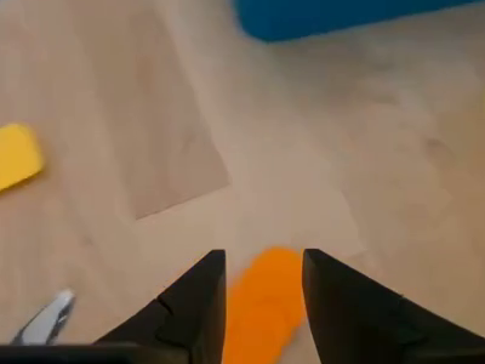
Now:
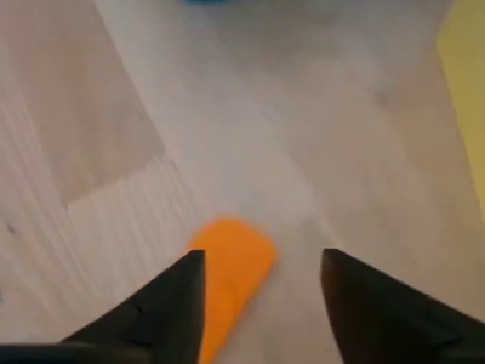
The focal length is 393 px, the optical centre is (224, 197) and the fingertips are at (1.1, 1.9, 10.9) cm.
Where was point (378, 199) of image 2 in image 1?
[421, 241]
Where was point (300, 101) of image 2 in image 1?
[353, 142]
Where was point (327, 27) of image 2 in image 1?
[383, 73]
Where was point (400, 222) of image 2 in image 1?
[440, 265]
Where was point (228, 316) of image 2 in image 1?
[282, 337]
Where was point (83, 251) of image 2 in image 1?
[149, 265]
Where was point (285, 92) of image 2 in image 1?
[341, 132]
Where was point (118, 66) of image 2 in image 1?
[188, 95]
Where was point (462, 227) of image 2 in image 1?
out of view
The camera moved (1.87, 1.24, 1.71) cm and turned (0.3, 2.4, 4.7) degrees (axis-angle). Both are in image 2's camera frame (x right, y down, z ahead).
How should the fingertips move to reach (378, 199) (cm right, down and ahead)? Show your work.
Same point in image 1: (421, 241)
Lens distortion: small
With the camera's turn undone = (421, 241) rotated by (-0.3, -2.4, -4.7) degrees = (404, 227)
Parallax in y = 227 - 199 = 28 px
Pixels from centre = 227 - 197 = 30 px
Depth = (focal length × move down - pixels from centre × move ahead) / parallax = (393 × 1.24 - 30 × 1.71) / 28 = (487.32 - 51.3) / 28 = 436.02 / 28 = 15.6 cm
Right of the camera = (x - centre x) × depth / focal length = (378 - 224) × 15.6 / 393 = 6.1 cm
Down from the camera = (y - centre y) × depth / focal length = (199 - 197) × 15.6 / 393 = 0.1 cm
Offset = (right, down, depth) - fingertips = (6.1, 0.1, 15.6) - (1.1, 1.9, 10.9) = (5.0, -1.8, 4.7) cm
Between the fingers? no
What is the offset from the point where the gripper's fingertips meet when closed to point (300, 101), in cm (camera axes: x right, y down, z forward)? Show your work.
Same point in image 1: (353, 142)
Lens distortion: small
With the camera's turn undone = (353, 142) rotated by (-0.3, -2.4, -4.7) degrees = (330, 135)
Parallax in y = 135 - 101 = 34 px
Pixels from centre = 135 - 197 = -62 px
Depth = (focal length × move down - pixels from centre × move ahead) / parallax = (393 × 1.24 - (-62) × 1.71) / 34 = (487.32 - (-106.02)) / 34 = 593.34 / 34 = 17.5 cm
Right of the camera = (x - centre x) × depth / focal length = (300 - 224) × 17.5 / 393 = 3.4 cm
Down from the camera = (y - centre y) × depth / focal length = (101 - 197) × 17.5 / 393 = -4.3 cm
Offset = (right, down, depth) - fingertips = (3.4, -4.3, 17.5) - (1.1, 1.9, 10.9) = (2.3, -6.2, 6.6) cm
Between the fingers? no
